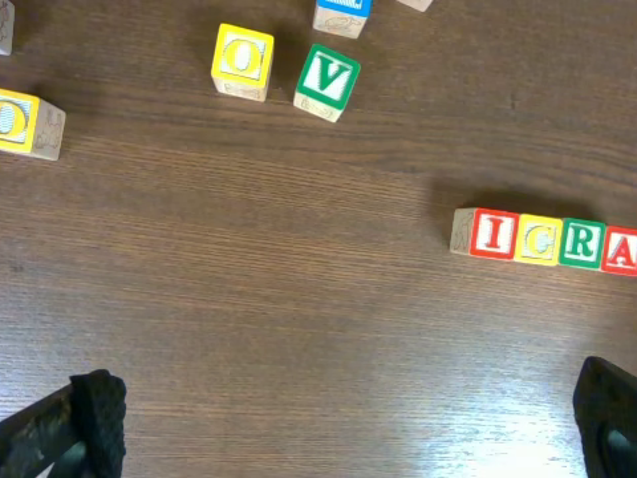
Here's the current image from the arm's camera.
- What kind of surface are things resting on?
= They are on a dark brown surface with a wood grain.
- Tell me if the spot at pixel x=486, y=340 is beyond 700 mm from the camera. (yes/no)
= No.
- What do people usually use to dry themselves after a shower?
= A towel
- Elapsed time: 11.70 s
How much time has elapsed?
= The elapsed time is 11.70 seconds.
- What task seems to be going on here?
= Arranging letter blocks in a row
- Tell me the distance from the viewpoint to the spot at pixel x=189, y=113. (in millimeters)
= 268
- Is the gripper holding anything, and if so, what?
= No, nothing
